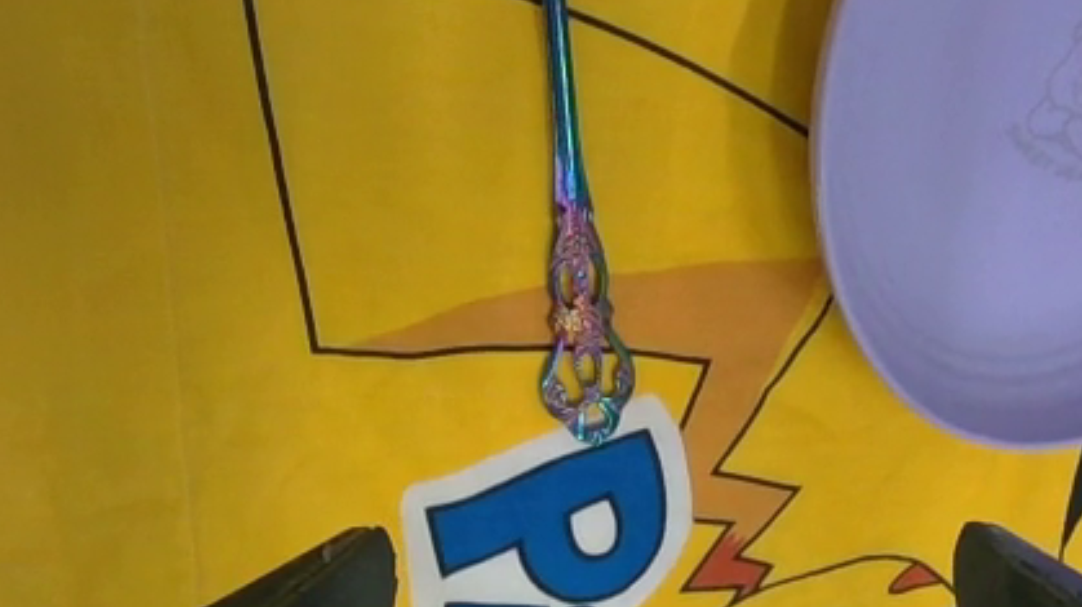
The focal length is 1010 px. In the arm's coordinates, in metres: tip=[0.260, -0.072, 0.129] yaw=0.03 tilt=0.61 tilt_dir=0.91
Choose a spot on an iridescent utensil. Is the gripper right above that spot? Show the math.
Iridescent utensil: at (590, 365)
Spot straight below the gripper: (485, 329)
Gap right in the image ≈ 0.027 m
Gap up in the image ≈ -0.014 m
Image right, in the arm's axes = (cos(yaw), sin(yaw)) = (cos(0.03), sin(0.03)) = (1.000, 0.030)
Image up, in the arm's axes = (-sin(yaw), cos(yaw)) = (-0.030, 1.000)
Move = gap right · image right + gap up · image up = 0.027 · (1.000, 0.030) + (-0.014) · (-0.030, 1.000) = (0.027, -0.013) m
Target = tip + move = (0.260, -0.072) + (0.027, -0.013) = (0.287, -0.085) m
Distance to move = √(0.027² + (-0.013)²) = 0.030 m
Lined up (within 0.02 m)? 0.030 ≥ 0.02, so no
